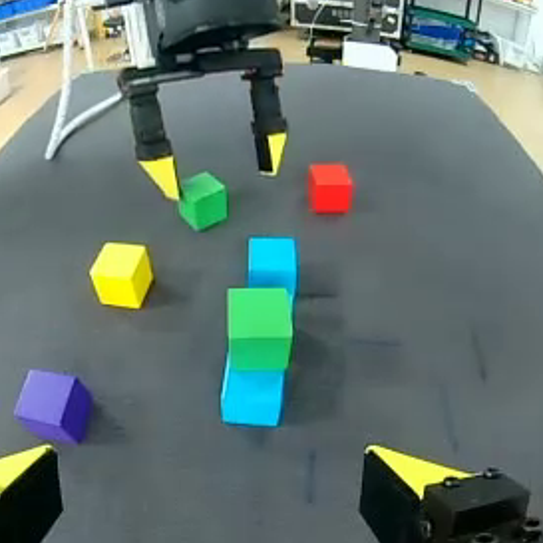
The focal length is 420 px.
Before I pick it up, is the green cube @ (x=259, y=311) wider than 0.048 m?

No.

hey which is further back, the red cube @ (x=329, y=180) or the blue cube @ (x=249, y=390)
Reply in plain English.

The red cube sits farther back.

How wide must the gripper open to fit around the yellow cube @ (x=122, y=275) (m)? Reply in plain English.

Probably around 0.042 m.

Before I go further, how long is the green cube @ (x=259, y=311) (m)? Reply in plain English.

Best guess, 0.040 m.

